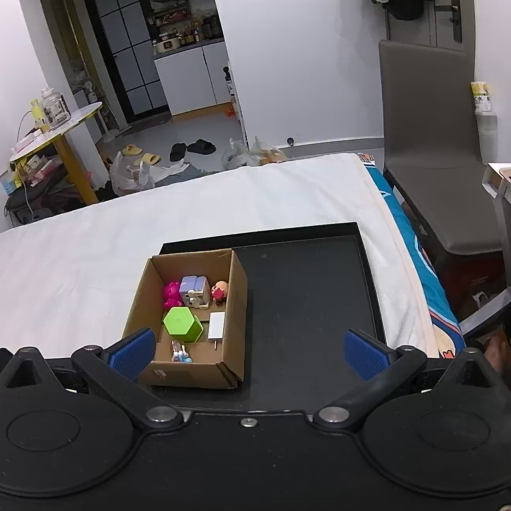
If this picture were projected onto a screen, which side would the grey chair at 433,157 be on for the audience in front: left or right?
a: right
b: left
a
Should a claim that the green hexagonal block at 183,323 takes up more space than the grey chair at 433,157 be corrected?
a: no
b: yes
b
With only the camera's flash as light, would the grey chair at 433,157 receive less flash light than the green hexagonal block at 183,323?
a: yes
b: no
a
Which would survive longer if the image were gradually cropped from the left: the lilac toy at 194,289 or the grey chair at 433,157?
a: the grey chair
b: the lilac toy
a
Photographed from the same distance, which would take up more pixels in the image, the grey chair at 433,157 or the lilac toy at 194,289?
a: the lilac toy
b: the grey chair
b
